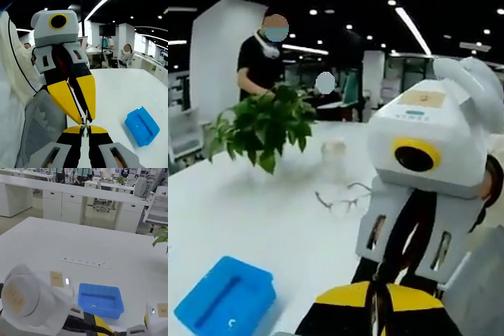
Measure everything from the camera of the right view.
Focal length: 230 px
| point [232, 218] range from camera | 22.2 inches |
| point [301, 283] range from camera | 14.5 inches |
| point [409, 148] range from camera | 4.1 inches |
